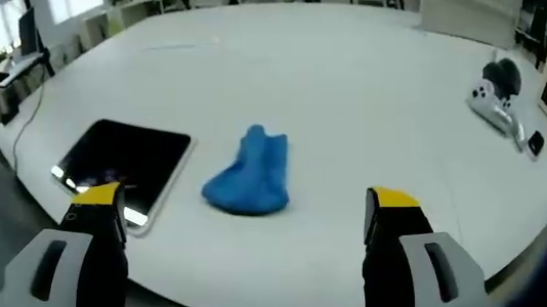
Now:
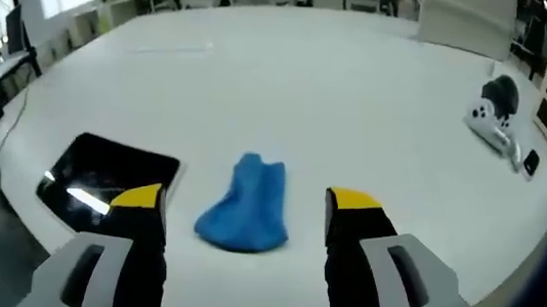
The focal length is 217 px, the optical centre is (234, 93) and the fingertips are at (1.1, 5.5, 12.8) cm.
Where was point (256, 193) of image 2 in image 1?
[260, 162]
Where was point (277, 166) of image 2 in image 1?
[280, 137]
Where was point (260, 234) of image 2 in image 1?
[263, 198]
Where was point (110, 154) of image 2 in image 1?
[125, 135]
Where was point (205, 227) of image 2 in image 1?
[212, 192]
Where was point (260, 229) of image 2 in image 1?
[263, 194]
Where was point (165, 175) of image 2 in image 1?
[177, 150]
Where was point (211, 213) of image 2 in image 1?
[218, 179]
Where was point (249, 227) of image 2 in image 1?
[253, 192]
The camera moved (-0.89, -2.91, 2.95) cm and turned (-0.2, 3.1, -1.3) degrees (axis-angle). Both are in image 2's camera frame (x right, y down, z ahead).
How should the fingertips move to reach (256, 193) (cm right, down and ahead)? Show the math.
In image 1: (260, 162)
Lens distortion: too large to triangulate
Depth by eye ≈ 19.9 cm
Right of the camera ≈ 2.1 cm
Down from the camera ≈ 10.1 cm
From the fingertips = (right, down, depth) - fingertips = (2.1, 10.1, 19.9) - (1.1, 5.5, 12.8) = (1.0, 4.6, 7.1) cm
Between the fingers? no
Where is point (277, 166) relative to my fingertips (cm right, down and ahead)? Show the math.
In image 1: (280, 137)
Lens distortion: too large to triangulate
Depth by eye ≈ 23.6 cm
Right of the camera ≈ 4.8 cm
Down from the camera ≈ 8.4 cm
From the fingertips = (right, down, depth) - fingertips = (4.8, 8.4, 23.6) - (1.1, 5.5, 12.8) = (3.7, 2.9, 10.8) cm
Between the fingers? no
